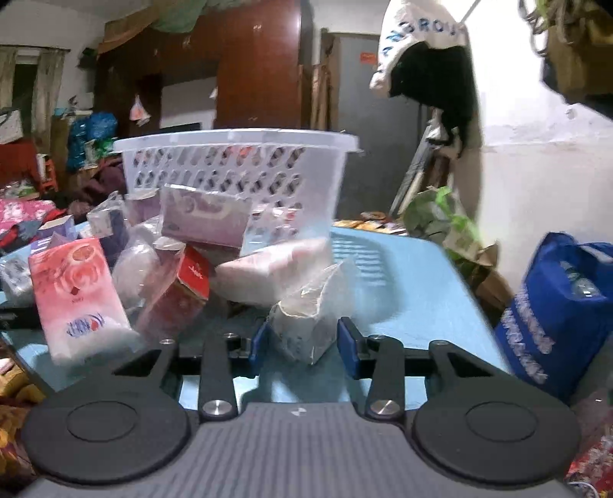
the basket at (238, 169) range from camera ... 251 mm
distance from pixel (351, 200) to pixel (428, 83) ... 1707 mm
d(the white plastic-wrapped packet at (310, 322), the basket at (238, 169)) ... 181 mm
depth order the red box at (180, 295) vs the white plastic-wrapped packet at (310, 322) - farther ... The red box
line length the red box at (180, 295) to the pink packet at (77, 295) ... 62 mm
